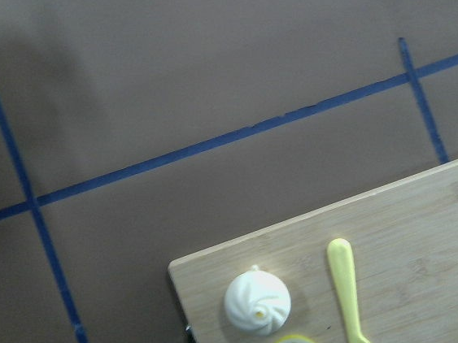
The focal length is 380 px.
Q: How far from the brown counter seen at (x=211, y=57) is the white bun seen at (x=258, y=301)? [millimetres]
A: Roughly 237 millimetres.
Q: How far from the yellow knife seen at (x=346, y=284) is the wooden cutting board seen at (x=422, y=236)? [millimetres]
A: Roughly 86 millimetres.
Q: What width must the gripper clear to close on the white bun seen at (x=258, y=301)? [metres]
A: Roughly 0.060 metres.
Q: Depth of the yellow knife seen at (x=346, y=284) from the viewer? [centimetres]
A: Around 35.7 centimetres.
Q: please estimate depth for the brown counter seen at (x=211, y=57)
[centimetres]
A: It's 37.7 centimetres away.
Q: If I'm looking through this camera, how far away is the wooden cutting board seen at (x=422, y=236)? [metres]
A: I'd estimate 0.357 metres.
